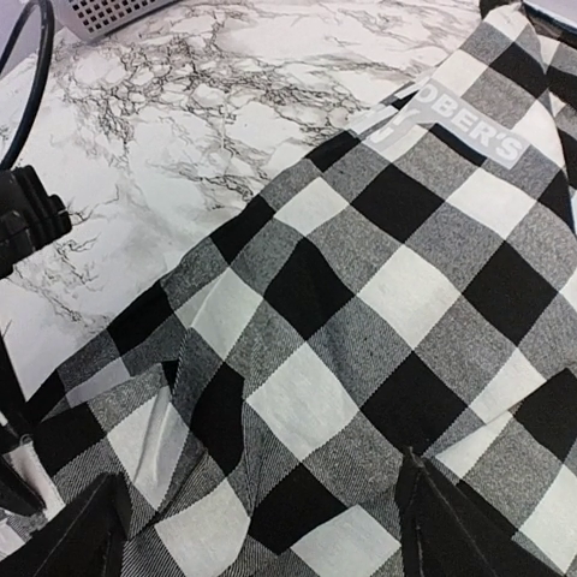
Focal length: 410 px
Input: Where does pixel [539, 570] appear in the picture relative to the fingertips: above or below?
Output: Below.
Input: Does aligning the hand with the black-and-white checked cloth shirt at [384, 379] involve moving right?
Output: Yes.
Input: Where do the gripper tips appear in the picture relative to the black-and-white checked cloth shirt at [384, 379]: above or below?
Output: Below.
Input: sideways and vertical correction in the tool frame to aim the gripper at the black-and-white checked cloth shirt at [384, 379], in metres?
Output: Right: 0.058 m and down: 0.025 m.
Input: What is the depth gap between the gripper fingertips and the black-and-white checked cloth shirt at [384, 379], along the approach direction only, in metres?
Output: 0.075 m.
